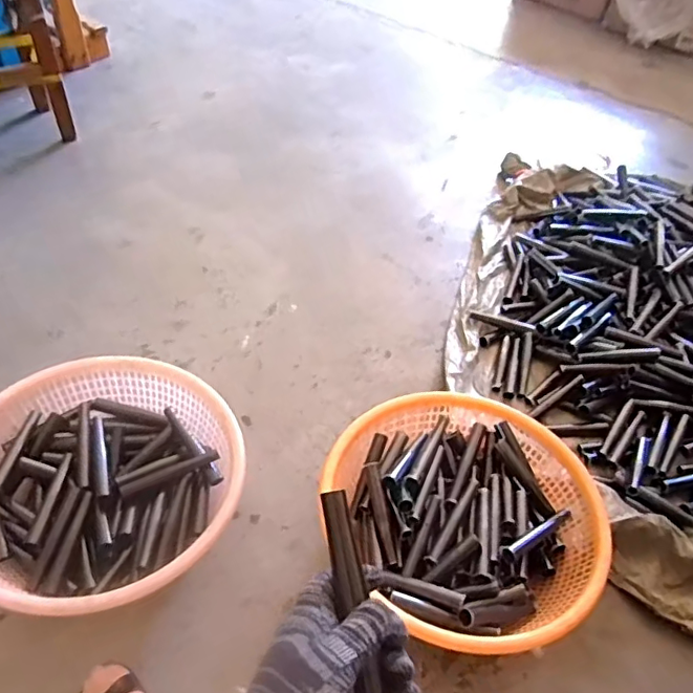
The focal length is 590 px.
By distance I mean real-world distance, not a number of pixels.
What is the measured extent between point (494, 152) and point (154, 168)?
0.94 metres

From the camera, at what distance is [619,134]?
1.88 meters

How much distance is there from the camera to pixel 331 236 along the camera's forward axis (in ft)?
4.47

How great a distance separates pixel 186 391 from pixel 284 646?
2.213 feet

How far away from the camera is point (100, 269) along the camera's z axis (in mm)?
1280

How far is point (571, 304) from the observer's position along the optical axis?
1.23 metres

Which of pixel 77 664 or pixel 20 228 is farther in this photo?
pixel 20 228

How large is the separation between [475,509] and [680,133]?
1.53 metres

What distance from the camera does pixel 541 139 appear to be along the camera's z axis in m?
1.79

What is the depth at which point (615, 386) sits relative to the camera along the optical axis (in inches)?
43.42

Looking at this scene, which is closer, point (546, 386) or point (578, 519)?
point (578, 519)

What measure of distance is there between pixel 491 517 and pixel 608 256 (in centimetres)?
74.7

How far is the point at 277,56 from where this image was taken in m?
2.02

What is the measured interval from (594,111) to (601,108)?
0.138ft

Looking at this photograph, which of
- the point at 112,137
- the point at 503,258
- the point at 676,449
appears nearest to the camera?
the point at 676,449

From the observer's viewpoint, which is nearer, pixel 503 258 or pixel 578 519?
pixel 578 519

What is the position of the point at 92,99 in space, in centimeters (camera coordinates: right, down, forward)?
(-69.9, -66.5, 169.0)

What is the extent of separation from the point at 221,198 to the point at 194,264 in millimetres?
240

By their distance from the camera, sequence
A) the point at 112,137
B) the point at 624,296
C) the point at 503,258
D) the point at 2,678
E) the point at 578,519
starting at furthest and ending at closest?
the point at 112,137 → the point at 503,258 → the point at 624,296 → the point at 578,519 → the point at 2,678

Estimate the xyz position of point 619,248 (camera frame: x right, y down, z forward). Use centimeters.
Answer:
(59.7, -20.5, 132.9)

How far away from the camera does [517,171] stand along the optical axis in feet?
5.40

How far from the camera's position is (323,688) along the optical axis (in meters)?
0.28

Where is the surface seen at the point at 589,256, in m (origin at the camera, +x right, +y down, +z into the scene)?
(0.537, -0.190, 1.336)
